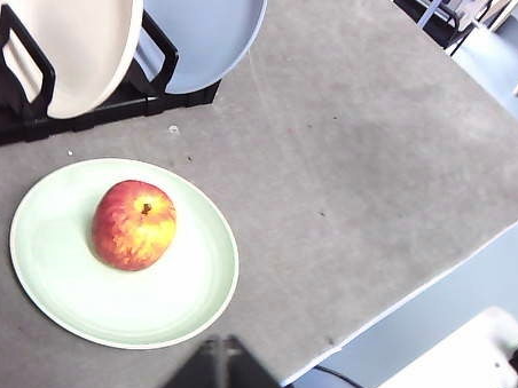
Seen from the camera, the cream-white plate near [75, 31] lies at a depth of 0.51 m.
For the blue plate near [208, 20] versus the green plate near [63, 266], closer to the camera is the green plate.
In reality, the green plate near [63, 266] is 0.20 m wide.
